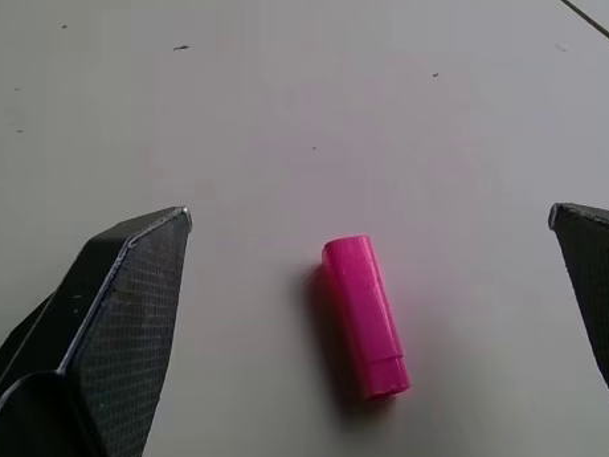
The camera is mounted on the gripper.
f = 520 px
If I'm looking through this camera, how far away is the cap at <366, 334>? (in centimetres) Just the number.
11.4
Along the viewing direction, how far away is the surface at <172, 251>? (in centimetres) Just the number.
9.3
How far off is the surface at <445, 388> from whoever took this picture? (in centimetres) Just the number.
11.5
